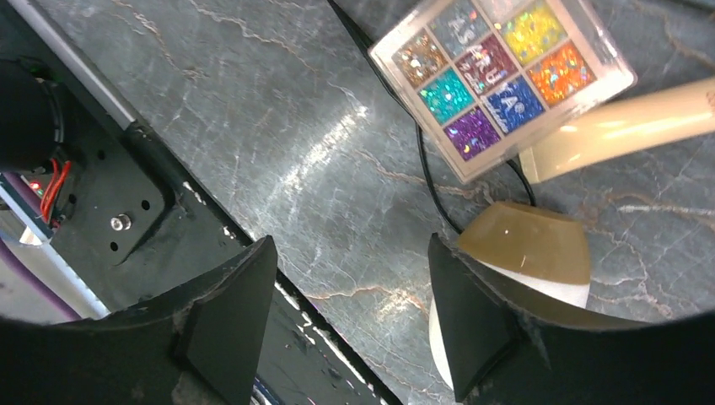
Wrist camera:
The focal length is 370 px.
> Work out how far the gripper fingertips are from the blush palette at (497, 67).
approx. 9.1 cm
